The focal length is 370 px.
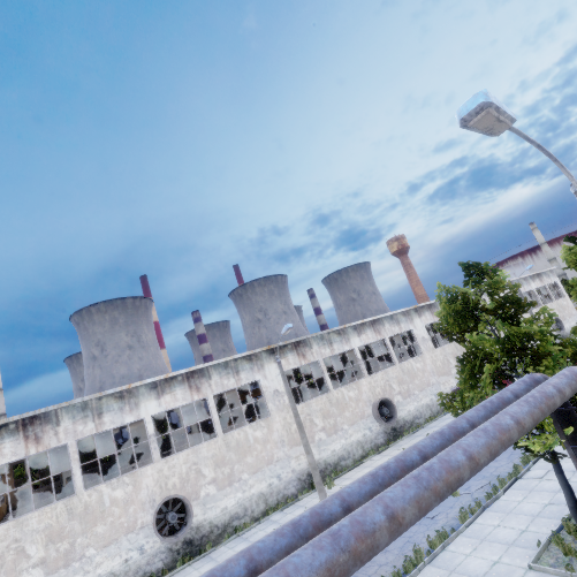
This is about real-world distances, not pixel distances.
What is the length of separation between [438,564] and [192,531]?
13.8 metres

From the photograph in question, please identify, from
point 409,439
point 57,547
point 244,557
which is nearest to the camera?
point 244,557

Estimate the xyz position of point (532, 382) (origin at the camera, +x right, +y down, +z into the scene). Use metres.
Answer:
(6.78, 2.65, 10.82)

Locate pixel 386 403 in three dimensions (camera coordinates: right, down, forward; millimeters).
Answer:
(8141, 9772, 32042)

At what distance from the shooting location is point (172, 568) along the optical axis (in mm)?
19977

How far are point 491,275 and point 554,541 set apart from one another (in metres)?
8.62

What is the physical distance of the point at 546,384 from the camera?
31.4 ft

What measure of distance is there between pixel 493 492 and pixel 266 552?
15371 millimetres

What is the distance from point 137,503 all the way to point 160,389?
6.11 meters

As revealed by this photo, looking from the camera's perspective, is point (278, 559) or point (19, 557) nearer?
point (278, 559)

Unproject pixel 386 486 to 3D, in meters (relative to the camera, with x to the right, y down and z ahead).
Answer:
(1.76, 3.64, 6.99)

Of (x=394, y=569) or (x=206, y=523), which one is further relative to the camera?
(x=206, y=523)

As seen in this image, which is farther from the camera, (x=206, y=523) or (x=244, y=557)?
(x=206, y=523)

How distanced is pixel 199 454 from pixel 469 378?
1679 cm

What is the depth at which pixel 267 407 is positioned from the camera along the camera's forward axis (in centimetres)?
2637

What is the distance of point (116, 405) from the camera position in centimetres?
2130

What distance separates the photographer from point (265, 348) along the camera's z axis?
27.4 metres

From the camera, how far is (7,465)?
31246 mm

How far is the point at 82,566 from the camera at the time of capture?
1805cm

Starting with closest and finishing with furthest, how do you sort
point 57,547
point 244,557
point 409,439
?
point 244,557, point 57,547, point 409,439

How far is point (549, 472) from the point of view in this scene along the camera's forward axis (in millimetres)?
17246

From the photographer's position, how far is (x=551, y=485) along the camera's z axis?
53.3 feet

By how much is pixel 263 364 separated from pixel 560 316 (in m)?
48.8
